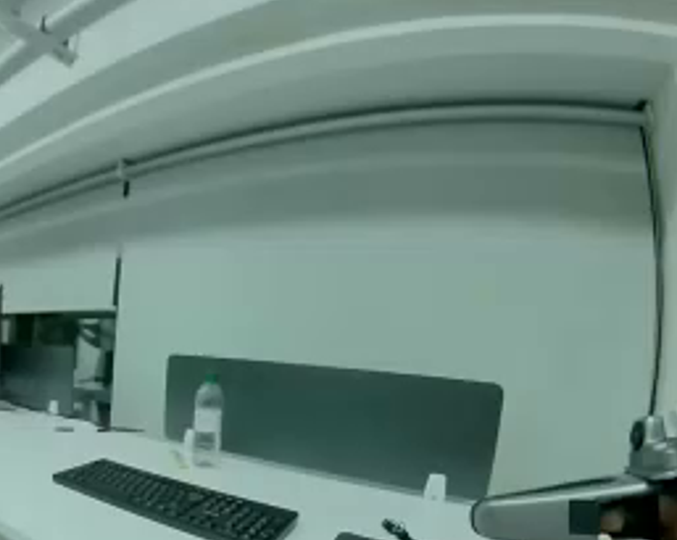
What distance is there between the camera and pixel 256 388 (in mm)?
880

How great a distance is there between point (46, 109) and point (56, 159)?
9.00 inches

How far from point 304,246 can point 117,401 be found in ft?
3.065

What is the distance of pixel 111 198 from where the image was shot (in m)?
1.564

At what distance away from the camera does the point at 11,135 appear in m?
1.536

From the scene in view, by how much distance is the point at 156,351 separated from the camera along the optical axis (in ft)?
4.305

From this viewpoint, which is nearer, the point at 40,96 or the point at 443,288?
the point at 443,288

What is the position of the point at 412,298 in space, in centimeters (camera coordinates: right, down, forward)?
(20.0, 7.4, 111.9)

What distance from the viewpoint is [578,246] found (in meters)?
1.041

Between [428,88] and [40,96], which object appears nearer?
[428,88]

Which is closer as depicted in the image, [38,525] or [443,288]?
[38,525]

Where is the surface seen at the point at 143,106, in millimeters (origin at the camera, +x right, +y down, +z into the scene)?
(-645, -616, 1323)

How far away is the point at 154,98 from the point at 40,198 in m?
0.951

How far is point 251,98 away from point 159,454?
3.510ft

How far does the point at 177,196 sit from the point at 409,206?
2.734 ft

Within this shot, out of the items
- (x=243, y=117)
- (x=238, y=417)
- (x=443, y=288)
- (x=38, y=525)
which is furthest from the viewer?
(x=243, y=117)

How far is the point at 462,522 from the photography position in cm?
61.8

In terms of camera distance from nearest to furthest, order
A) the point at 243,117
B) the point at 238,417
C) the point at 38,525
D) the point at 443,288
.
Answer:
the point at 38,525
the point at 238,417
the point at 443,288
the point at 243,117

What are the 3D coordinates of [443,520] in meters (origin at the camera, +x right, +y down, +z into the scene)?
(0.209, 0.421, 0.622)

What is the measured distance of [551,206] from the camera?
1.083 metres

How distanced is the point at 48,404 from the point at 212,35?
4.419 ft

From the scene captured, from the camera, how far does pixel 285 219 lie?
4.226 ft

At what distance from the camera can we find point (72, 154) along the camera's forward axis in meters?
1.436
